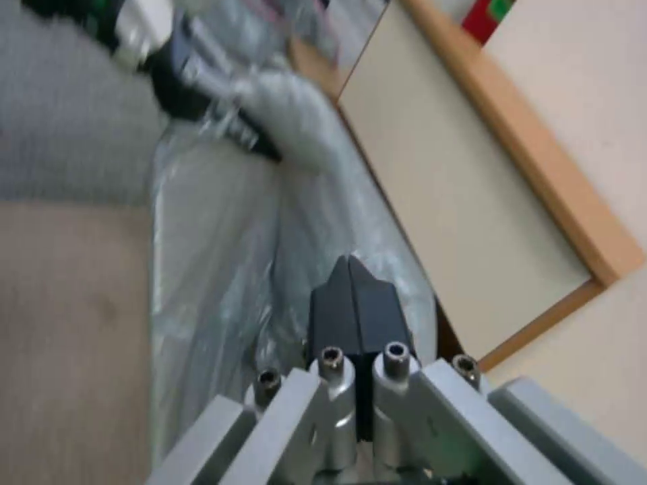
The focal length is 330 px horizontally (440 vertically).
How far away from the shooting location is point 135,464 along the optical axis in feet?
1.305

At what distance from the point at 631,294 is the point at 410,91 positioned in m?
0.456

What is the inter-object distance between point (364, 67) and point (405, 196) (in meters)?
0.172

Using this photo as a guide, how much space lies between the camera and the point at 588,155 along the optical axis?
0.574 metres

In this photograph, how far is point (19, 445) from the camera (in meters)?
0.351

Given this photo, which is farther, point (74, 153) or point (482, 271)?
point (74, 153)

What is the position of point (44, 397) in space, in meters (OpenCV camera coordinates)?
(-0.325, 0.138, 0.378)

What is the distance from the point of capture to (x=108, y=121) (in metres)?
0.603

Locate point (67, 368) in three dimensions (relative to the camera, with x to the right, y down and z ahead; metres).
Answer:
(-0.318, 0.119, 0.402)

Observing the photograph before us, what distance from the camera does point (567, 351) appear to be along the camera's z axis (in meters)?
0.607

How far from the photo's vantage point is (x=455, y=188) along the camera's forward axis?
0.417m

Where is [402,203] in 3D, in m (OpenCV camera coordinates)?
(0.115, -0.042, 0.480)

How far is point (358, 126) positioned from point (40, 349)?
488mm

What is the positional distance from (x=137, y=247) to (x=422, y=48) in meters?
0.484

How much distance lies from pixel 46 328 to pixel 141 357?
11.2 centimetres

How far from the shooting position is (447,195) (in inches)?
16.83

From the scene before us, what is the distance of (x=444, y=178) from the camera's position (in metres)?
0.429

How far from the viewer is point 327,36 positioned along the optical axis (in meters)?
1.189

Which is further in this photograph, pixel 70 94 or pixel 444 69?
pixel 70 94

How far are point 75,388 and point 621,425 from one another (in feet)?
2.742

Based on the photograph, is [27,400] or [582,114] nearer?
[27,400]
